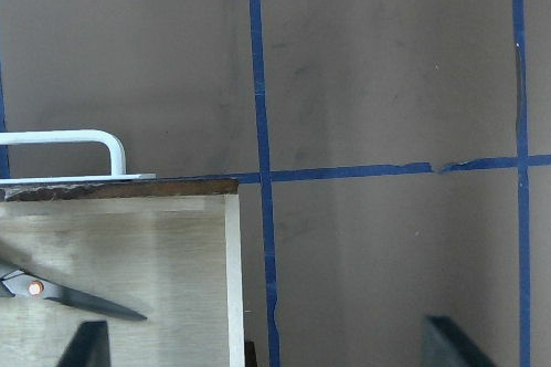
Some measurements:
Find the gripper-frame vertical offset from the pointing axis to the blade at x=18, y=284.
down 6.4 centimeters

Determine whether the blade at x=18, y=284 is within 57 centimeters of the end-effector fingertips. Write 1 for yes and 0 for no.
1

